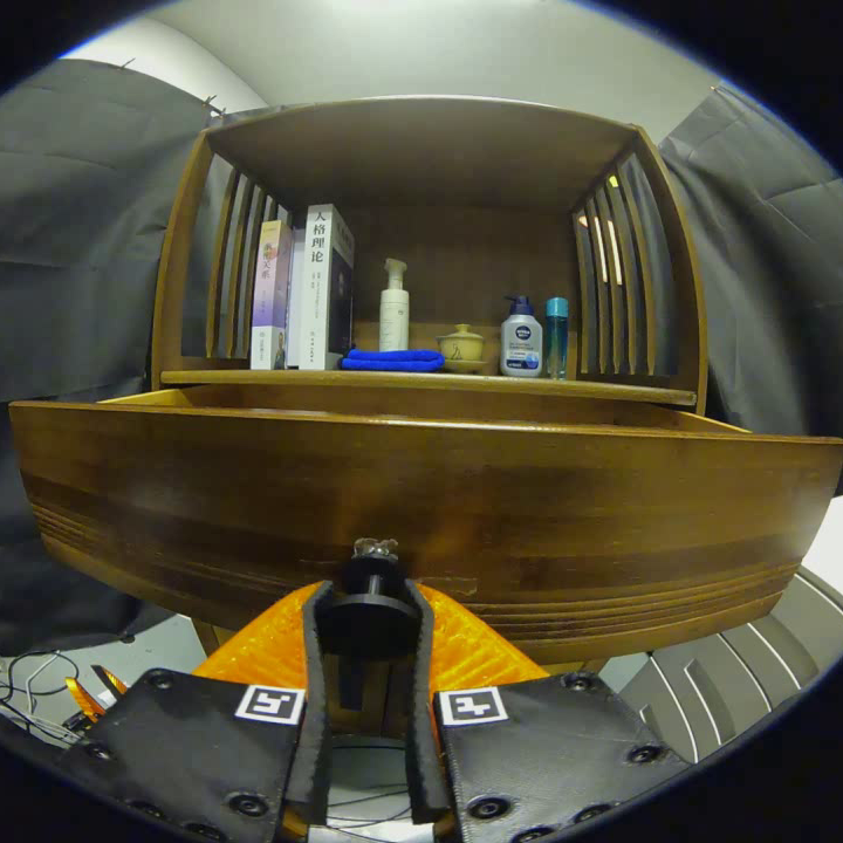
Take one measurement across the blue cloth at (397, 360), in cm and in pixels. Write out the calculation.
Physical size ≈ 13.5 cm
Endpoints: (341, 360), (443, 360)
Apparent size = 443 - 341 = 102 px
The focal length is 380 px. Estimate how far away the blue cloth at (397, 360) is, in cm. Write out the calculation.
Depth = focal length · physical size / apparent size = 380 · 13.5 / 102 = 50.3 cm
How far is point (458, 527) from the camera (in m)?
0.146
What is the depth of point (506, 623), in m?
0.151
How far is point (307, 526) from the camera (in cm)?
15.6
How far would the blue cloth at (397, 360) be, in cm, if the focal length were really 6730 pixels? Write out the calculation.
Depth = focal length · physical size / apparent size = 6730 · 13.5 / 102 = 890.7 cm
